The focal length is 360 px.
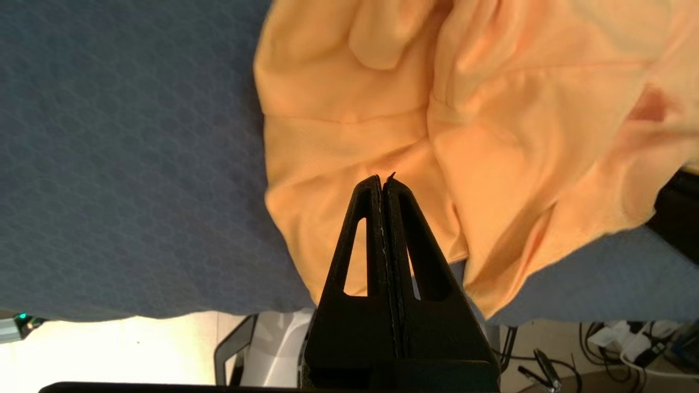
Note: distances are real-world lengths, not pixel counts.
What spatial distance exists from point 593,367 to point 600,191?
1.259 m

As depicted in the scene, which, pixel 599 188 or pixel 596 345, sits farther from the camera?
pixel 596 345

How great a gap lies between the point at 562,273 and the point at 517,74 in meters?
0.176

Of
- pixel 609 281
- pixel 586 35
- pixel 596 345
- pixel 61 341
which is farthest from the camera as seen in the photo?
pixel 596 345

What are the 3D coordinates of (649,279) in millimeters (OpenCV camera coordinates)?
(220, 57, 262)

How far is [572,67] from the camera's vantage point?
138 mm

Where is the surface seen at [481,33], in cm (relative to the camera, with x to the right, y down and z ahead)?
(4.5, -5.9, 12.3)

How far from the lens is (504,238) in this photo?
0.602 feet

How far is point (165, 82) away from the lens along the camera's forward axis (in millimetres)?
133

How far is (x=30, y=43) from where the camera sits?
121 millimetres

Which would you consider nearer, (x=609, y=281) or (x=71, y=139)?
(x=71, y=139)

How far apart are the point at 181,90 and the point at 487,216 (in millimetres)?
143

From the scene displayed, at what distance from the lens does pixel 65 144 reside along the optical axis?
0.444ft

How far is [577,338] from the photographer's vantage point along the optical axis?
3.522 ft

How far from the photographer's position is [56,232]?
6.00 inches

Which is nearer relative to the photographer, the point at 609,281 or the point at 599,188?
the point at 599,188

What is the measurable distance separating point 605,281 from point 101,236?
0.323 metres

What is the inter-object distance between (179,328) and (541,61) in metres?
0.836

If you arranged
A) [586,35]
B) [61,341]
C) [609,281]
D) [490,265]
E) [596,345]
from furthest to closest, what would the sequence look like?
[596,345] > [61,341] > [609,281] > [490,265] > [586,35]

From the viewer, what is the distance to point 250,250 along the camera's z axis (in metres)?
0.171

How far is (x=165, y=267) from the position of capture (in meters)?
0.171

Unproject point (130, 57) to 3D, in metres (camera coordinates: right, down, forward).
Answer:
(-0.080, -0.053, 0.128)

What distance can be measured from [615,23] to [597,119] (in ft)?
0.117
